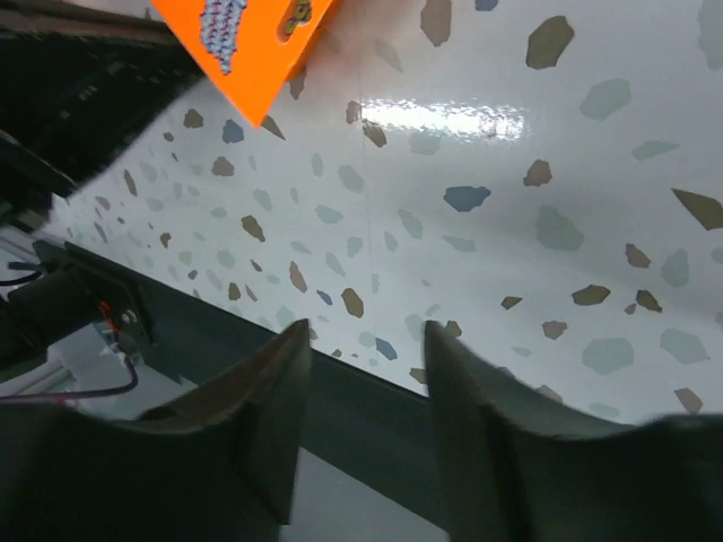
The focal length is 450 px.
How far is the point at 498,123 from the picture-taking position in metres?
0.157

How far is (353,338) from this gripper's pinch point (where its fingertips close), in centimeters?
11.7

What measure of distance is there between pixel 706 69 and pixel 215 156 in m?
0.227

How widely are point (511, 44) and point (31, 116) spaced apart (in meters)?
0.172

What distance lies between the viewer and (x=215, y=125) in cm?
24.3

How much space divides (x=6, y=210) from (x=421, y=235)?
162 mm

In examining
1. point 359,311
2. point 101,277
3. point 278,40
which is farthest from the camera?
point 101,277

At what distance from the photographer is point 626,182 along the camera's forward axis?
143 mm

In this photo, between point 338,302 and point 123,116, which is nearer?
point 123,116

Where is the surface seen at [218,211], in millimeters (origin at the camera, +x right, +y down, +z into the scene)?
(-96, -42, 280)

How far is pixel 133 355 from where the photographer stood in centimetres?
49.7

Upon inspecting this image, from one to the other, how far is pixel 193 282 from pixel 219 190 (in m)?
0.106

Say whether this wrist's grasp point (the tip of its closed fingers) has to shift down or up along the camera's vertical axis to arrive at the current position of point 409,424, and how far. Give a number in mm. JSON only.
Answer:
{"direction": "down", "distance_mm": 71}

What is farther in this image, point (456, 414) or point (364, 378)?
point (364, 378)

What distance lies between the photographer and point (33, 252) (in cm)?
53.6

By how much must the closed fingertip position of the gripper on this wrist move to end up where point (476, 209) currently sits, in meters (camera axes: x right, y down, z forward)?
(0.044, -0.045, 0.029)

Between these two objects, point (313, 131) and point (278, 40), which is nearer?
point (278, 40)

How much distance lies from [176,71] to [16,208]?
80 millimetres

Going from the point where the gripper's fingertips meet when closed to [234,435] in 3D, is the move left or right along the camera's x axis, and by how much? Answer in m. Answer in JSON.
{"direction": "left", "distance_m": 0.017}

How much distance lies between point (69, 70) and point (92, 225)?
0.944 ft

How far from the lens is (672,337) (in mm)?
159

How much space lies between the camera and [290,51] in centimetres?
14.0

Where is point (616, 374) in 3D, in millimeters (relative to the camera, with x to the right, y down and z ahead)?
(99, 39, 178)

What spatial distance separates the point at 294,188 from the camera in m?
0.231

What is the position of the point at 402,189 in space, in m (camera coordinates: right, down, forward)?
(0.014, -0.039, 0.194)

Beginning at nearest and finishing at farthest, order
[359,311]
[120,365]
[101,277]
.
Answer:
[359,311] → [101,277] → [120,365]

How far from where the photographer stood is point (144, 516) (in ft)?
0.137
